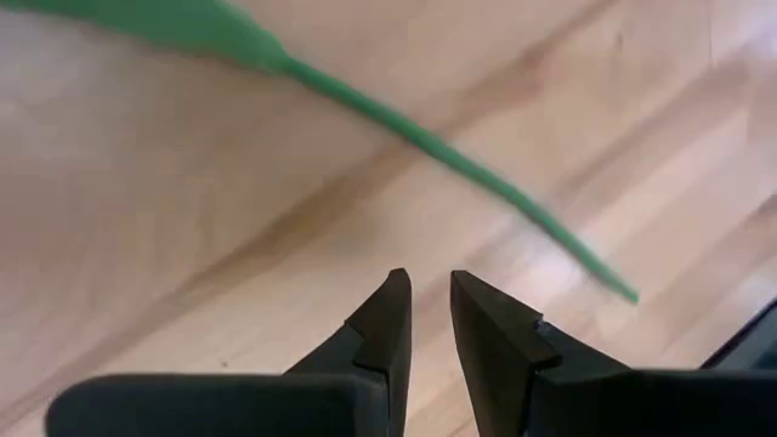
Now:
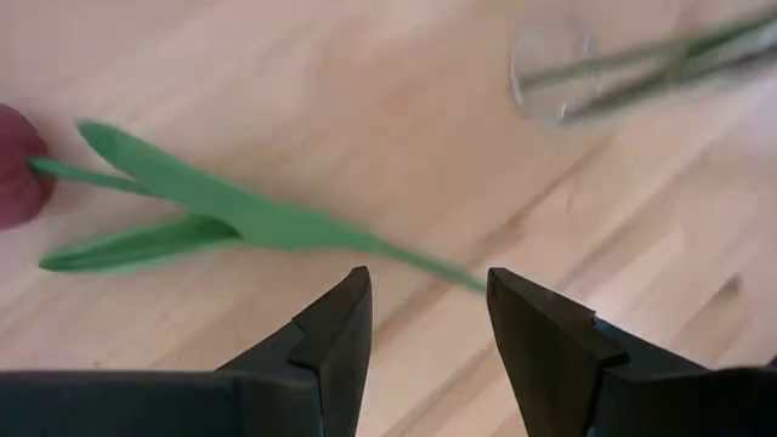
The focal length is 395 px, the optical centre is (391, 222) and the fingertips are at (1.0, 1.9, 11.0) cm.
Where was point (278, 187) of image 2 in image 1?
out of view
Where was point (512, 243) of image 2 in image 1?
[520, 98]
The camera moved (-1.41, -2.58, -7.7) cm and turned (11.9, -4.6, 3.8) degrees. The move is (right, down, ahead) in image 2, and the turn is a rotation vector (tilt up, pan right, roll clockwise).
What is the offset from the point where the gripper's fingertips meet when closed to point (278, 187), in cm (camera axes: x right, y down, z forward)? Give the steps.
Same point in image 1: out of view, so can't triangulate
Depth ≈ 15.7 cm
Right of the camera = (x - centre x) · depth / focal length = (278 - 391) · 15.7 / 395 = -4.5 cm
Down from the camera = (y - centre y) · depth / focal length = (187 - 222) · 15.7 / 395 = -1.4 cm
From the fingertips = (right, down, depth) - fingertips = (-4.5, -1.4, 15.7) - (1.0, 1.9, 11.0) = (-5.5, -3.3, 4.7) cm
Would closing now pinch that exact spot? no
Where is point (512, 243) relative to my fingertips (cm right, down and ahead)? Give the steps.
Same point in image 1: (520, 98)
Lens distortion: small
Without the rotation = (520, 98) rotated by (-11.9, 4.6, -3.8) degrees = (544, 172)
Parallax in y = 172 - 243 = -71 px
Pixels from centre = 172 - 222 = -50 px
Depth = (focal length · move down - pixels from centre · move ahead) / parallax = (395 · (-2.58) - (-50) · (-7.7)) / (-71) = (-1019.1 - 385) / (-71) = -1404.1 / (-71) = 19.8 cm
Right of the camera = (x - centre x) · depth / focal length = (512 - 391) · 19.8 / 395 = 6.1 cm
Down from the camera = (y - centre y) · depth / focal length = (243 - 222) · 19.8 / 395 = 1.1 cm
From the fingertips = (right, down, depth) - fingertips = (6.1, 1.1, 19.8) - (1.0, 1.9, 11.0) = (5.1, -0.8, 8.8) cm
Would closing now pinch that exact spot? no
